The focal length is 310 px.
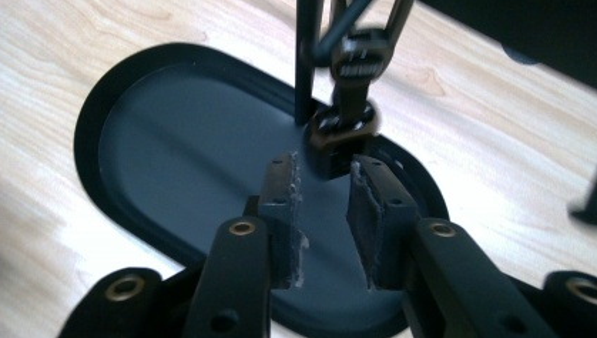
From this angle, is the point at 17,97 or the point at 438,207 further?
the point at 17,97

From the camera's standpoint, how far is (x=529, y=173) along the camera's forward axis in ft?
0.863

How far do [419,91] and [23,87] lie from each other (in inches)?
13.81

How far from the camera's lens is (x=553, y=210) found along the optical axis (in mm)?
257

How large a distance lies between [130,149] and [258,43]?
146 millimetres

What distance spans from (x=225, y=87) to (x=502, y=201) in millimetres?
254

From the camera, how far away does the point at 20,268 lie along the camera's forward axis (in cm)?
24.0

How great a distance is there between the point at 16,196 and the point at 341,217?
266 mm

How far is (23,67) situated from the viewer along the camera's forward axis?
27.5cm

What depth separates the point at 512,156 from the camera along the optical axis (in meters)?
0.266

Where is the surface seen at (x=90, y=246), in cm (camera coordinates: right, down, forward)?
(-16.6, 6.1, 24.5)

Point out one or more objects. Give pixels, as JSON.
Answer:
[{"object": "dark watch", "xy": [344, 123]}]

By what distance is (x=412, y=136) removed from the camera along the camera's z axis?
268mm

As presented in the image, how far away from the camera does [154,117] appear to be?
0.869ft

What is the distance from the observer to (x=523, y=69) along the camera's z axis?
0.931ft

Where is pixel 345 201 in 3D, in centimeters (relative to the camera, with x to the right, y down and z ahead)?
(3.8, 2.7, 25.3)

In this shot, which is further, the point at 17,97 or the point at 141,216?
the point at 17,97
